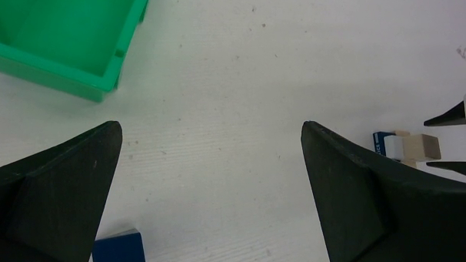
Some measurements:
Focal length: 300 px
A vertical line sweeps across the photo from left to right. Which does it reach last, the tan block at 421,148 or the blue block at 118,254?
the tan block
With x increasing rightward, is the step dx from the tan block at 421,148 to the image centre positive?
no
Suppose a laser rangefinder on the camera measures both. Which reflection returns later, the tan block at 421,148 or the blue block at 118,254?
the tan block
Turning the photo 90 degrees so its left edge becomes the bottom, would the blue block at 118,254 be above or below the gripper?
below
